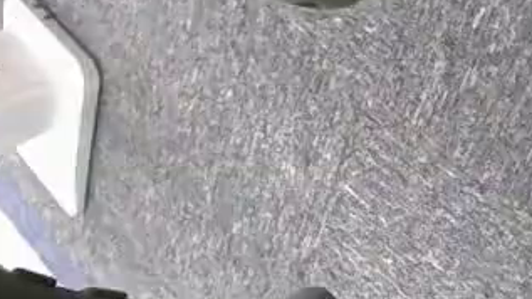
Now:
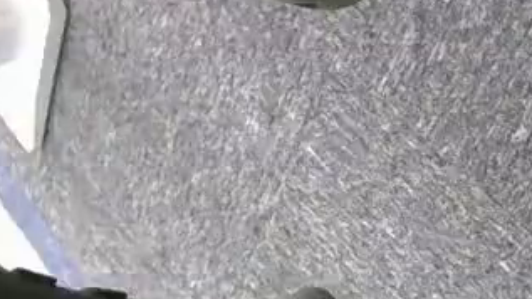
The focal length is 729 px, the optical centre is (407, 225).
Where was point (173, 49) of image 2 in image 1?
[205, 102]
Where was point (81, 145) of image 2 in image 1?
[122, 205]
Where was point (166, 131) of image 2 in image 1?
[204, 184]
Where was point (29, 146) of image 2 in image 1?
[72, 211]
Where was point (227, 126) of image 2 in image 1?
[263, 173]
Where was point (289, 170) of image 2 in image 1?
[329, 211]
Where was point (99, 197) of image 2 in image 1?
[143, 255]
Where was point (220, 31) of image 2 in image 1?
[250, 79]
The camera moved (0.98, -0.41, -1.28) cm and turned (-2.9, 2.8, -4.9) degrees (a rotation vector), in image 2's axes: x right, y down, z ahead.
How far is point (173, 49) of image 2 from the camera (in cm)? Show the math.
Same point in image 1: (205, 102)
Lens distortion: small
Without the rotation = (205, 102) rotated by (2.9, -2.8, 4.9) degrees = (177, 43)
Disparity in y = 43 - 49 = -6 px, too small to triangulate
Depth by eye ≈ 100.9 cm
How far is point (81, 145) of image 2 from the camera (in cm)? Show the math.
Same point in image 1: (122, 205)
Lens distortion: small
Without the rotation = (122, 205) rotated by (2.9, -2.8, 4.9) degrees = (83, 141)
Disparity in y = 141 - 145 = -4 px, too small to triangulate
Depth by eye ≈ 123.0 cm
